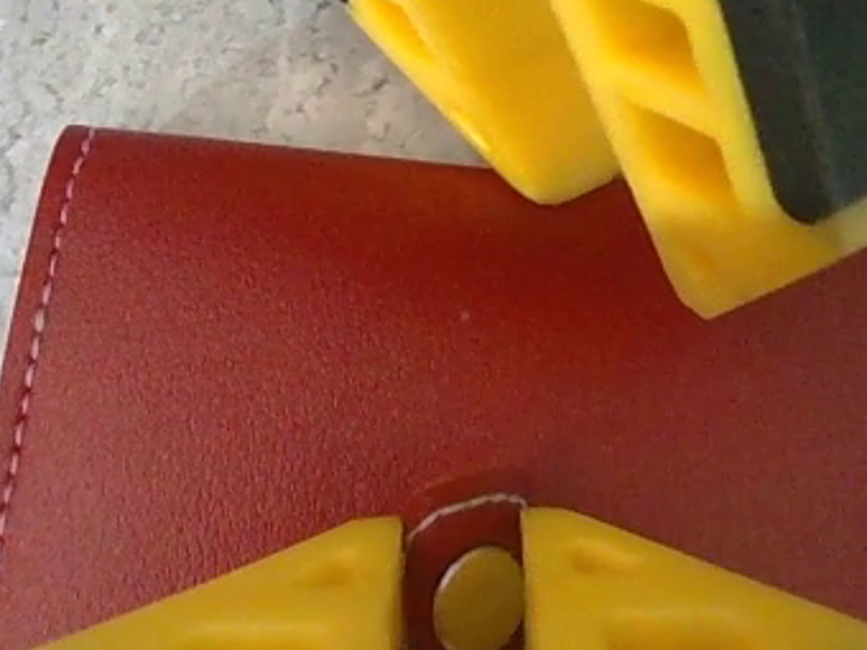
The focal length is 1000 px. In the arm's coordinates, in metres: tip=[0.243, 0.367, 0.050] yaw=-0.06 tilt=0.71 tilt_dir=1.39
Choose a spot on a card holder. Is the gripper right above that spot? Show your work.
Card holder: pixel (269, 365)
Going straight down, the gripper lands at: (463, 564)
Gap right in the picture ~ -0.019 m
Gap up in the picture ~ 0.020 m
Picture right, in the arm's axes = (cos(yaw), sin(yaw)) = (cos(-0.06), sin(-0.06)) = (0.998, -0.060)
Picture up, in the arm's axes = (-sin(yaw), cos(yaw)) = (0.060, 0.998)
Move = gap right * picture right + gap up * picture up = -0.019 * (0.998, -0.060) + 0.020 * (0.060, 0.998) = (-0.018, 0.021) m
Target = tip + move = (0.243, 0.367) + (-0.018, 0.021) = (0.225, 0.388) m
Distance to move = sqrt((-0.018)**2 + 0.021**2) = 0.028 m
Lined up (within 0.02 m)? 0.028 >= 0.02, so no
